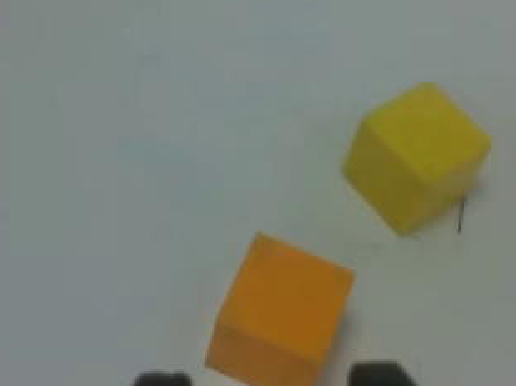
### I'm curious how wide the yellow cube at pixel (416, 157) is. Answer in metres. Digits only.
0.055

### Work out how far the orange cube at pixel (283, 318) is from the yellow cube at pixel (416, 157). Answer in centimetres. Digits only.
9.4

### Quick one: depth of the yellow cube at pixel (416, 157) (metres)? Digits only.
0.409

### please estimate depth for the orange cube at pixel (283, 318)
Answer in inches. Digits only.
14.2

